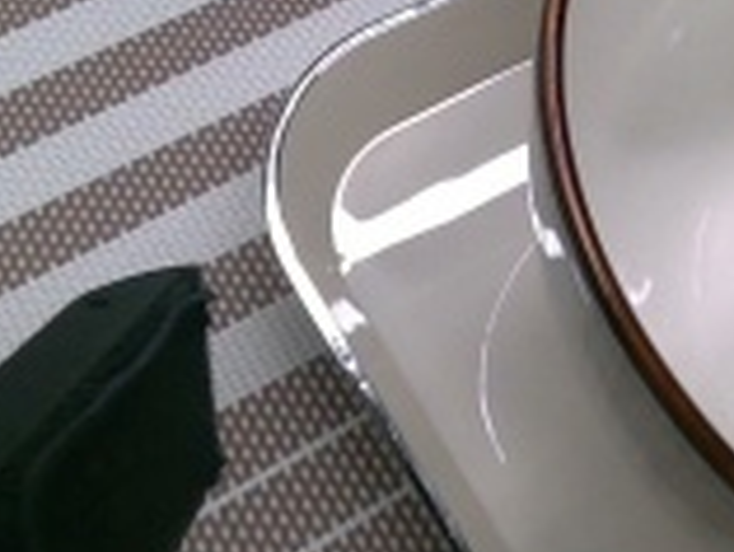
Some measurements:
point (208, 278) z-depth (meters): 0.167
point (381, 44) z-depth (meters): 0.163
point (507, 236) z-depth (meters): 0.165
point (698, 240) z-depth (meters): 0.161
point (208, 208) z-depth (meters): 0.172
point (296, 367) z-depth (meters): 0.160
